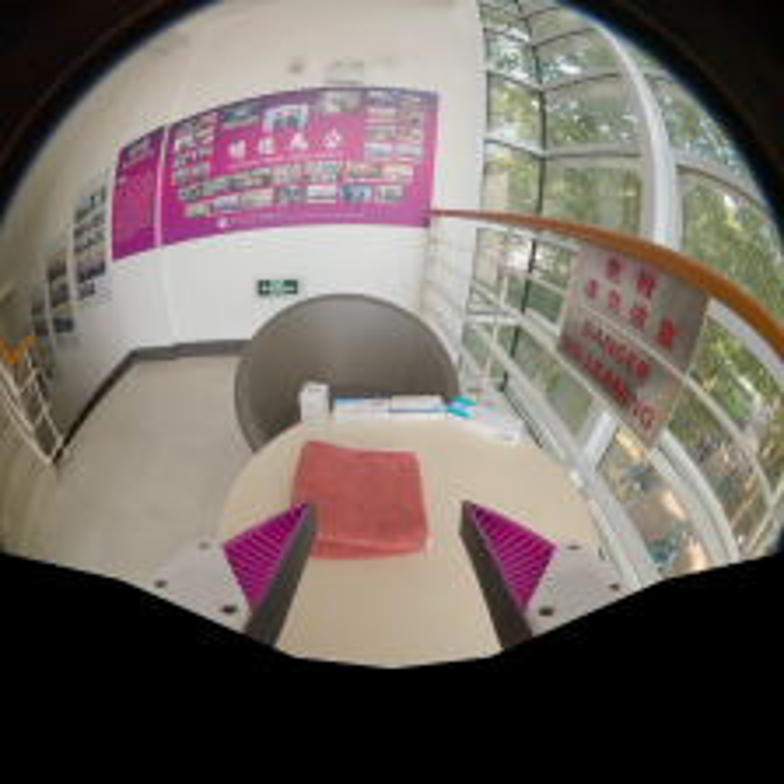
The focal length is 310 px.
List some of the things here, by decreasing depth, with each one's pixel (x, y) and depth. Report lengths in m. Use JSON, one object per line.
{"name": "green exit sign", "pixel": [271, 288], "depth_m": 2.176}
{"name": "gray chair", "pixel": [358, 344], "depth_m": 1.207}
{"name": "small white box", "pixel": [404, 407], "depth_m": 0.614}
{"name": "small white box", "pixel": [348, 411], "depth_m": 0.595}
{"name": "small white box", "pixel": [498, 425], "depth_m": 0.580}
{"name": "small white box", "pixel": [313, 397], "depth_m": 0.538}
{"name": "danger sign", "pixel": [631, 327], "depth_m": 0.461}
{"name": "red cloth", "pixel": [365, 502], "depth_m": 0.388}

